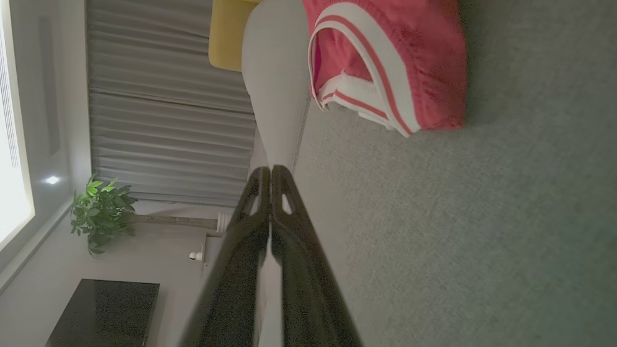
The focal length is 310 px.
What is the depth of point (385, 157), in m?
0.21
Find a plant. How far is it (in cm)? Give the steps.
Location: (103, 208)
Edge pixels: (93, 256), (108, 184)
Size in pixels = sqrt((108 - 93)**2 + (256 - 184)**2) = 74 px
True size ~ 76.9 cm
Depth = focal length * true size / size in pixels = 310 * 76.9 / 74 = 322.1 cm
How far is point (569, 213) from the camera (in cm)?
10.7
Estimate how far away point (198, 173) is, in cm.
422.0
